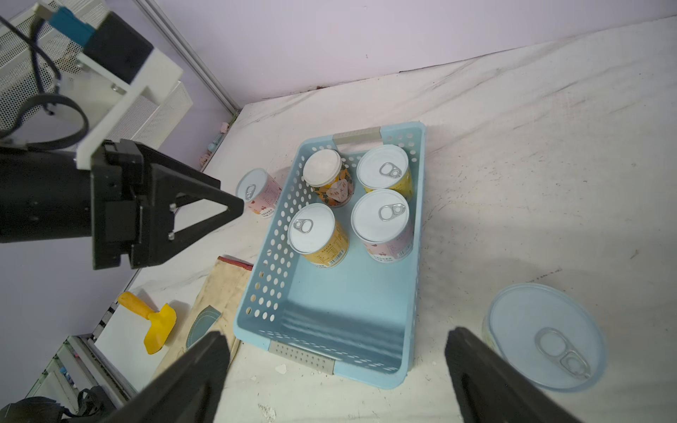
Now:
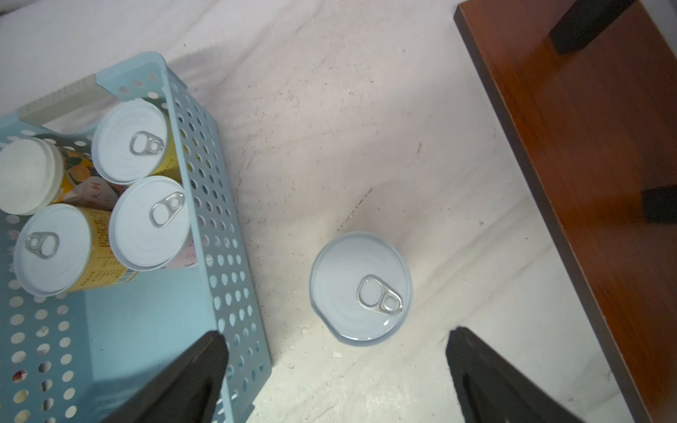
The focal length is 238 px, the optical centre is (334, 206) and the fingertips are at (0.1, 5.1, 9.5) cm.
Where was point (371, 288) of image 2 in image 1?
[554, 340]
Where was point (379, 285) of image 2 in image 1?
[564, 343]
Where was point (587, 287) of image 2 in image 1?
out of view
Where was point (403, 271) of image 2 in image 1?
[598, 343]
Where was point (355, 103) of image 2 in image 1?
[560, 193]
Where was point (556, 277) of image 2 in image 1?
out of view
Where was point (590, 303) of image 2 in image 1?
out of view
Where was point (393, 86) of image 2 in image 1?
[612, 191]
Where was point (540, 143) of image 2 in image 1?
out of view
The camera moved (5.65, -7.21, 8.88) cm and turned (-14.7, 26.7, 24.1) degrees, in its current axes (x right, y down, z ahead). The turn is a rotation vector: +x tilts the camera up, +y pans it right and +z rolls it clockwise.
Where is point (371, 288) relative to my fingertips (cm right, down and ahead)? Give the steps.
Same point in image 1: (554, 340)
Lens distortion: small
Without the rotation = (554, 340) rotated by (14.7, -26.7, -24.1) degrees = (411, 196)
Parallax in y = 196 - 288 = -92 px
Pixels from centre = 196 - 206 = -10 px
Depth = (focal length · move down - pixels from centre · move ahead) / parallax = (238 · (-7.21) - (-10) · 8.88) / (-92) = (-1715.98 - (-88.8)) / (-92) = -1627.18 / (-92) = 17.7 cm
Right of the camera ≈ 2.8 cm
Down from the camera ≈ 5.7 cm
From the fingertips = (right, down, depth) - fingertips = (2.8, 5.7, 17.7) - (0.1, 5.1, 9.5) = (2.7, 0.6, 8.2) cm
Between the fingers? no
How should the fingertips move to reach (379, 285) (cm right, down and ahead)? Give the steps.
Same point in image 1: (564, 343)
Lens distortion: small
Without the rotation = (564, 343) rotated by (14.7, -26.7, -24.1) degrees = (416, 195)
Parallax in y = 195 - 285 = -90 px
Pixels from centre = 195 - 206 = -11 px
Depth = (focal length · move down - pixels from centre · move ahead) / parallax = (238 · (-7.21) - (-11) · 8.88) / (-90) = (-1715.98 - (-97.68)) / (-90) = -1618.3 / (-90) = 18.0 cm
Right of the camera ≈ 3.4 cm
Down from the camera ≈ 5.6 cm
From the fingertips = (right, down, depth) - fingertips = (3.4, 5.6, 18.0) - (0.1, 5.1, 9.5) = (3.3, 0.5, 8.5) cm
Between the fingers? no
